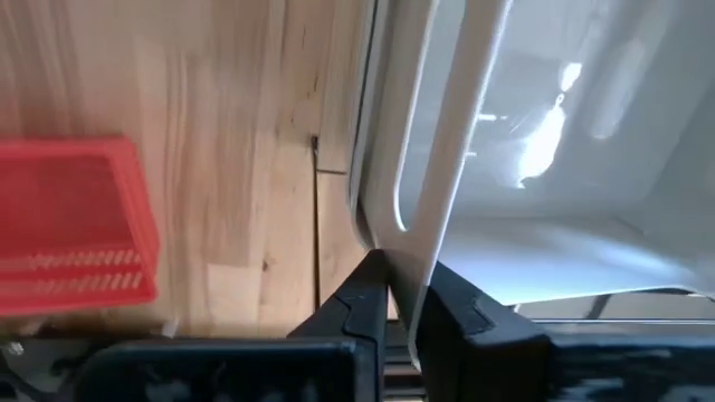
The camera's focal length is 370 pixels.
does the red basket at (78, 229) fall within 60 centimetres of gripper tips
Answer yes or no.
yes
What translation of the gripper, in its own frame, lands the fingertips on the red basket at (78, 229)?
left: 22.7 centimetres, down: 5.9 centimetres and forward: 15.2 centimetres
